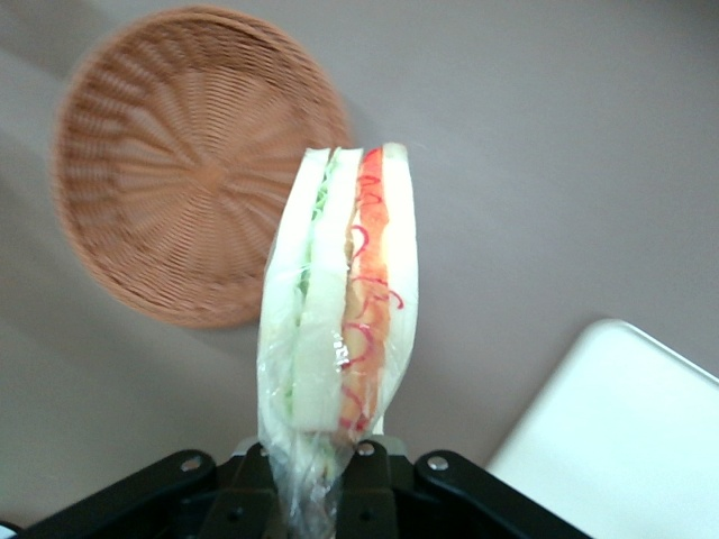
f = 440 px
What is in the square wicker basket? Nothing; the basket is round
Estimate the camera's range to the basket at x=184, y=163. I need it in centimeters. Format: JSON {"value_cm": 44.6}
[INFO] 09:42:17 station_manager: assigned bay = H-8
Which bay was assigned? The assigned bay was H-8.
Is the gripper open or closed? Closed on clear wrapping
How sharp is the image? Slightly soft and blurry
